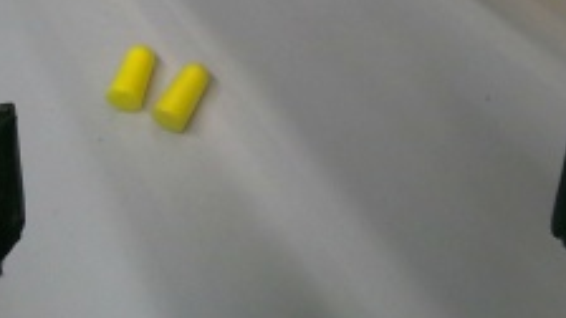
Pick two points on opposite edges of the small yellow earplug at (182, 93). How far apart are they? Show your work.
Actual size ≈ 2.5 cm
Edges: (164, 128), (199, 63)
Size in the image = √((199 − 164)² + (128 − 63)²) = 74 px
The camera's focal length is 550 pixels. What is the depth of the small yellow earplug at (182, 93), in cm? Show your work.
Depth = focal length × actual size ÷ size in the image = 550 × 2.5 ÷ 74 = 18.6 cm
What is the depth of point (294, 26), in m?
0.210
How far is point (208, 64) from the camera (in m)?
0.205
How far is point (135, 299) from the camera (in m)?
0.159
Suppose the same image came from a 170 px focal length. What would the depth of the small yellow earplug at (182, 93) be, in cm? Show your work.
Depth = focal length × actual size ÷ size in the image = 170 × 2.5 ÷ 74 = 5.7 cm
